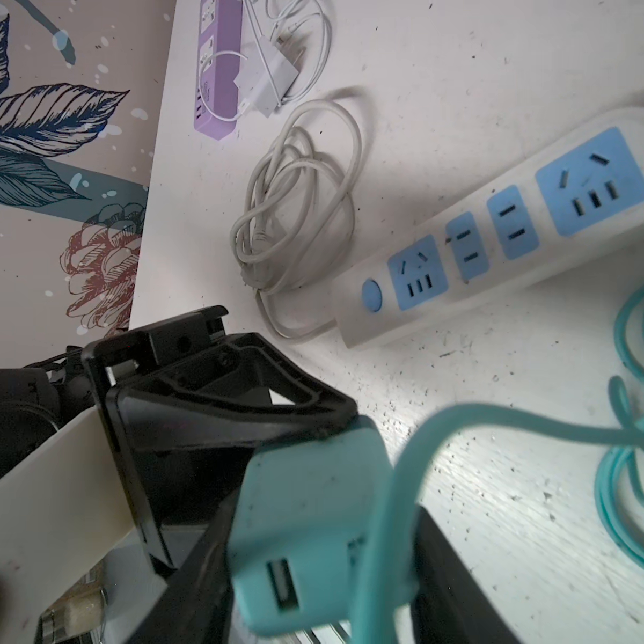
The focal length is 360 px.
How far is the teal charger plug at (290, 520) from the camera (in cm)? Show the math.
Real span ≈ 3.1 cm
Edge pixels: (237, 504), (364, 542)
Span in the image = √((364 − 237)² + (542 − 504)²) = 133 px
Distance from the camera = focal length × real span ÷ span in the image = 360 × 3.1 ÷ 133 = 8.4 cm
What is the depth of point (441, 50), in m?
0.244
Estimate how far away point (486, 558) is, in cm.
20.9
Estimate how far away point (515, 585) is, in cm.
19.8
